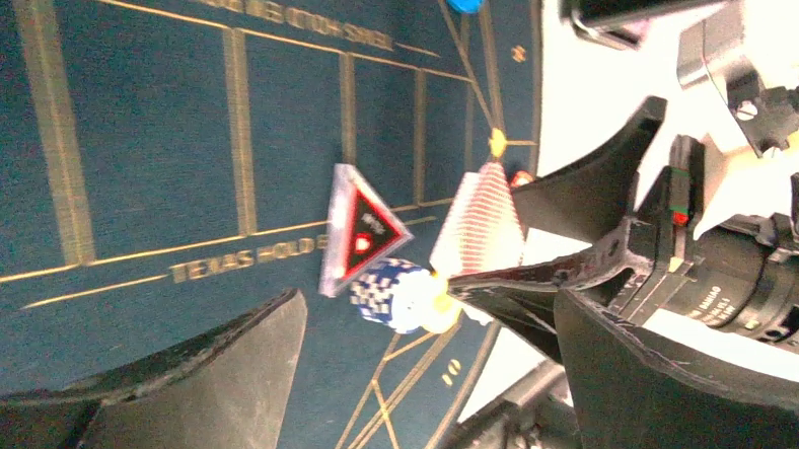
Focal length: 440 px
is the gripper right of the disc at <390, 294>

Yes.

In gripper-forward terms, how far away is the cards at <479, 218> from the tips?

8.8 cm.

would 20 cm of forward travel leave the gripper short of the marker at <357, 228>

No.

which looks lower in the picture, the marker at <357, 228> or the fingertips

The fingertips.

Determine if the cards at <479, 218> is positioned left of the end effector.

No.

